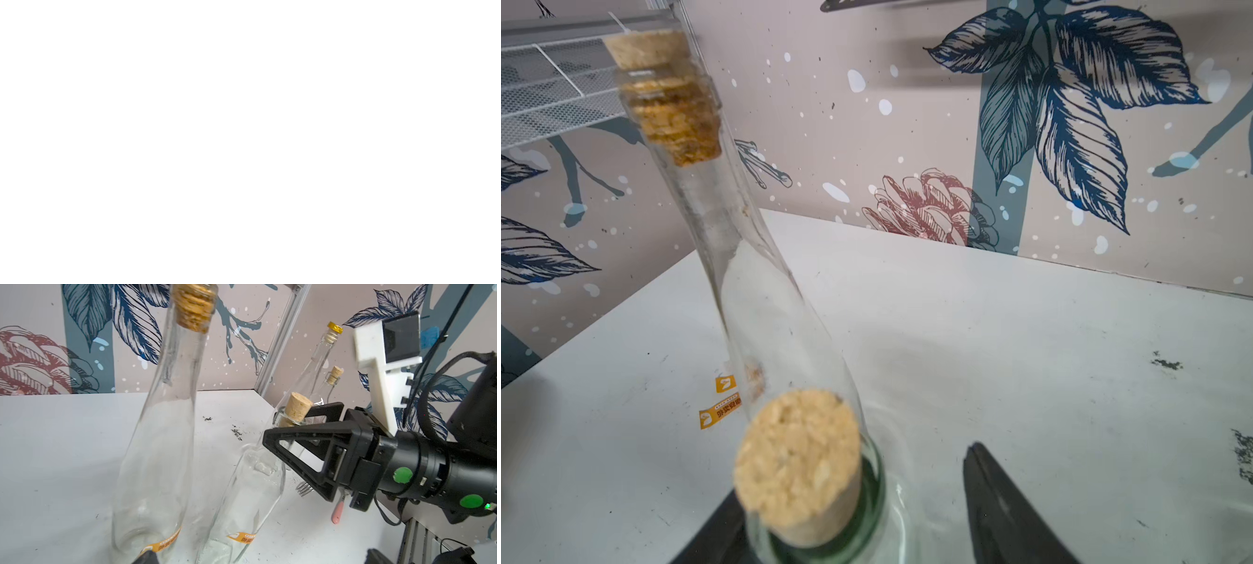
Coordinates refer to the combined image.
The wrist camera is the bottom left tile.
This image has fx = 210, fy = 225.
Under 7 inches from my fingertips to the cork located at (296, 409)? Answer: yes
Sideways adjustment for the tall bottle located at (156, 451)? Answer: The left-right offset of the tall bottle located at (156, 451) with respect to the end effector is 8.2 centimeters to the left.
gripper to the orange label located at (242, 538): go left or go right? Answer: Relative to the gripper, the orange label located at (242, 538) is on the left.
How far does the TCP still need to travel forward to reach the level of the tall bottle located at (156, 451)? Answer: The forward distance from the fingertips along the gripper's pointing direction to the tall bottle located at (156, 451) is 8.4 centimeters.
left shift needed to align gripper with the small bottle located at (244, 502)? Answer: yes
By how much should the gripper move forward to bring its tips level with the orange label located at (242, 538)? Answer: Counting only the direction the gripper points, the orange label located at (242, 538) is ahead of the jaw tips by 11.4 centimeters.
